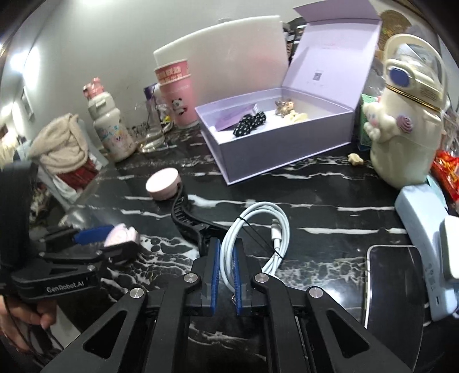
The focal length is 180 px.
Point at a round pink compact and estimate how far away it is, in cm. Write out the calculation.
Position in the image: (161, 187)
Opposite edges: (148, 192), (180, 176)
Span in pixels = √((180 − 148)² + (192 − 176)²) = 36 px
Actual span ≈ 4.7 cm
Distance from the camera = focal length × actual span / span in pixels = 180 × 4.7 / 36 = 23.5 cm
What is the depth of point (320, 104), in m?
0.266
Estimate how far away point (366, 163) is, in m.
0.194
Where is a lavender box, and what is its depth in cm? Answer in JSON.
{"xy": [327, 73], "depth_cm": 23.1}
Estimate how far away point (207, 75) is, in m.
0.368
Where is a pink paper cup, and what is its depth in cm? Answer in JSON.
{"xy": [177, 93], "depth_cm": 35.4}
